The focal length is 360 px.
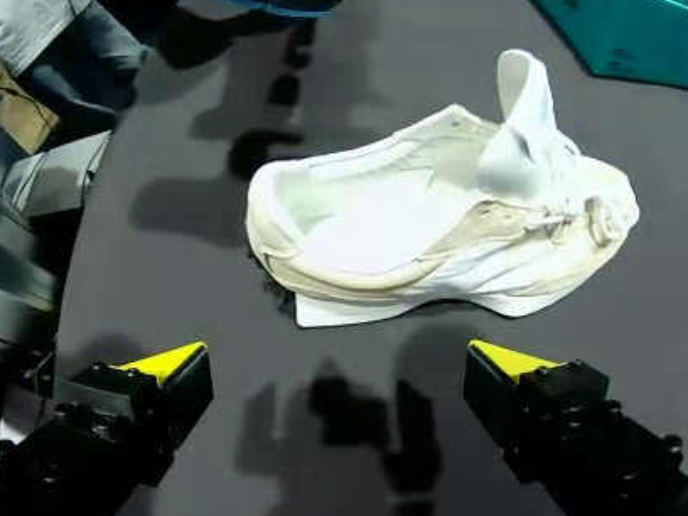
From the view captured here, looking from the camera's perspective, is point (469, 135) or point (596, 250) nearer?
point (469, 135)

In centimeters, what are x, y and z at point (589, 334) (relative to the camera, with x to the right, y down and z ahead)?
(19.0, 6.5, 22.7)

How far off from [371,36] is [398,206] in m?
0.29

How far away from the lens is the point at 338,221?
0.673 ft

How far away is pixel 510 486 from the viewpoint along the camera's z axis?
0.20 m

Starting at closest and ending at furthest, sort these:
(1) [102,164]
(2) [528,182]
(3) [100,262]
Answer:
(2) [528,182]
(3) [100,262]
(1) [102,164]

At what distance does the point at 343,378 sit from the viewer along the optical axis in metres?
0.24

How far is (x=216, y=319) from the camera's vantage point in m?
0.27

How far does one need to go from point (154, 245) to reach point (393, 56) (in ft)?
1.07

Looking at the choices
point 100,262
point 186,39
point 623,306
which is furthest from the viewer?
point 186,39

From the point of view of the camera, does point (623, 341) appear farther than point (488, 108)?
No

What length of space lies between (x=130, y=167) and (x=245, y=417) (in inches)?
11.32

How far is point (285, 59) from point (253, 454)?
15.95 inches

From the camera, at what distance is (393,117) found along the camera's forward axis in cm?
32.2

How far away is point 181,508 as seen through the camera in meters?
0.21

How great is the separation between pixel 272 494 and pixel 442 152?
0.842 ft

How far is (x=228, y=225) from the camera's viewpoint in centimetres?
29.5

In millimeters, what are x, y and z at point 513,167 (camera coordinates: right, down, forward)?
(72, -37, 136)

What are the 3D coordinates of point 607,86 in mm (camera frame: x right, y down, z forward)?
(332, -202, 317)

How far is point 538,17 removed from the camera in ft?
1.24

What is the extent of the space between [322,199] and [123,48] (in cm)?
106.4

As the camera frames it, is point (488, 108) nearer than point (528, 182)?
No

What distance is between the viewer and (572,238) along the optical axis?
0.651 ft
